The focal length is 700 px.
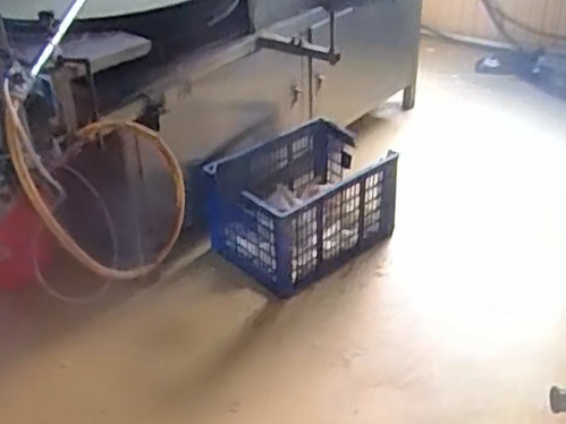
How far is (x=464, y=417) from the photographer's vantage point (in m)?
1.43

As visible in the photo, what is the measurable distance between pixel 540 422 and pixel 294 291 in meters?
0.74

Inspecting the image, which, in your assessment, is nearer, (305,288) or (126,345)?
(126,345)

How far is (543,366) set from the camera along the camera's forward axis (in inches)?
56.85

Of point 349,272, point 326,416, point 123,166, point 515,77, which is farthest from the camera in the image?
point 515,77

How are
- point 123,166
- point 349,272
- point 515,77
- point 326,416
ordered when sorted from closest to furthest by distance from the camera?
point 326,416 < point 123,166 < point 349,272 < point 515,77

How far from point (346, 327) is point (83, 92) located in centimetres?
83.3

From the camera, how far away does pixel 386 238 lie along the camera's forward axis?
185.0 cm

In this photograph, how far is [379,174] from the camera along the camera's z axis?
1.76 meters

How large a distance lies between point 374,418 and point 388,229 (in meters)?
0.54

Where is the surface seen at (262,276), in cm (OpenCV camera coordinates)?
(-5.5, 17.4, 191.6)

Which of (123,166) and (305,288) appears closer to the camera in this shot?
(123,166)

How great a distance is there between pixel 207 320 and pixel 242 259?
0.647 ft

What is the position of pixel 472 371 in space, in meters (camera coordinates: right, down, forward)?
(0.405, 0.341, 1.503)

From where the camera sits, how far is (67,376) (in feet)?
5.33

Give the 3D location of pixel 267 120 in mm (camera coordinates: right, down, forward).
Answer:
(-48, -278, 2145)

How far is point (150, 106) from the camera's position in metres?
1.61

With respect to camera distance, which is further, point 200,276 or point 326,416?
point 200,276

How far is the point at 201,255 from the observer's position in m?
1.94

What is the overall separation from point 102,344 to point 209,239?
1.319ft

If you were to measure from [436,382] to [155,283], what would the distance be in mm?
754

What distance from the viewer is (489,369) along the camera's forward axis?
4.873 feet

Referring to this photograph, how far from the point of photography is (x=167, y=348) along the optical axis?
1739 mm
